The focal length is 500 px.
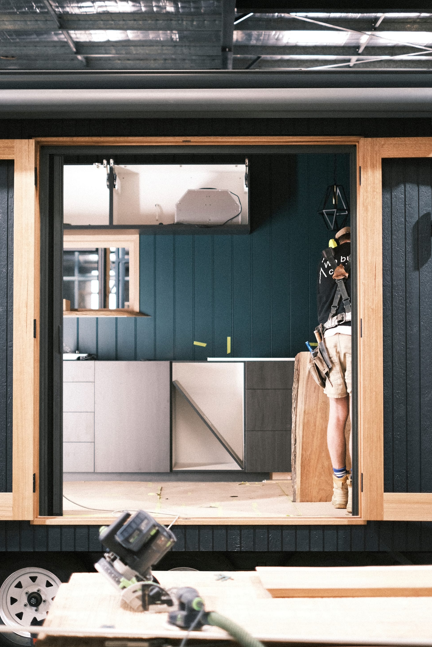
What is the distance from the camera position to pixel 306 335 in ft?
16.0

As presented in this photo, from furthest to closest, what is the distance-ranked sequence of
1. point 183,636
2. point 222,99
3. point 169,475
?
point 169,475
point 222,99
point 183,636

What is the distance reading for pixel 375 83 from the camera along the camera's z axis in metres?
2.49

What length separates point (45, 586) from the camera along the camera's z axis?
8.84 ft

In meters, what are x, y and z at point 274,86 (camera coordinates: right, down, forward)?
(0.29, -1.19, 2.51)

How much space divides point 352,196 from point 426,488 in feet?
5.25

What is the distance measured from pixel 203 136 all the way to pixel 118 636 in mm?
2309

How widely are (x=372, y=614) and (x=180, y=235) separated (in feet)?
13.1

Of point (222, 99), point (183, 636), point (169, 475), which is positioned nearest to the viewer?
point (183, 636)

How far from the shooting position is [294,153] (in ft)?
8.96

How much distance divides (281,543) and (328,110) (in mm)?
2236

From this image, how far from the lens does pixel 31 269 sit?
2.62 meters

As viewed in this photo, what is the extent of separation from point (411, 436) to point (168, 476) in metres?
2.41

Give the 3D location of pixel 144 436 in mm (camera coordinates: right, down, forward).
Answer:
(-623, 987, 4360)

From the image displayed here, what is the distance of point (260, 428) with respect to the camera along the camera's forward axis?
4.29 meters

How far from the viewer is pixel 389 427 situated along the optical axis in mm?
2614

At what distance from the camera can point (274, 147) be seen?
2.75m

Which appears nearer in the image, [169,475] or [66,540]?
[66,540]

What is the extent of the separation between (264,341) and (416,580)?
3.38 meters

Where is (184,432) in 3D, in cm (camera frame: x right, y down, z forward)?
(-30, 101, 464)

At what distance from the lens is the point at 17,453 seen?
2586 mm

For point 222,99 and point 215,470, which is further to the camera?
point 215,470
